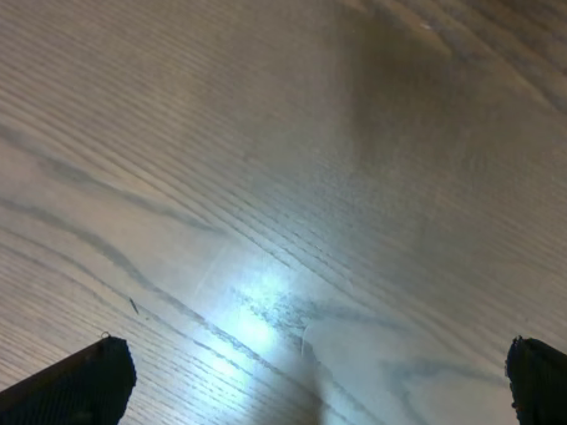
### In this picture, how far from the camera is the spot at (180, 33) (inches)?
about 11.5 inches

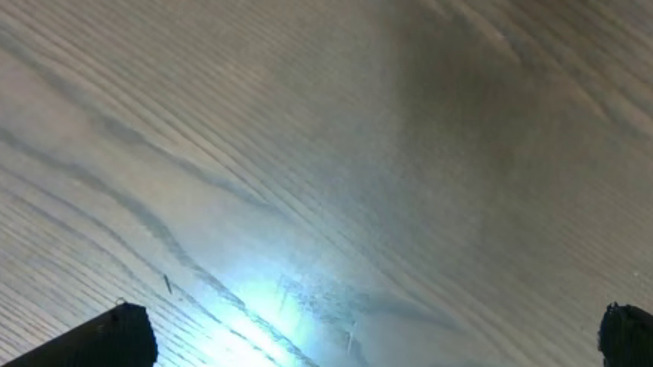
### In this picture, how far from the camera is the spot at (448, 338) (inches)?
about 13.2 inches

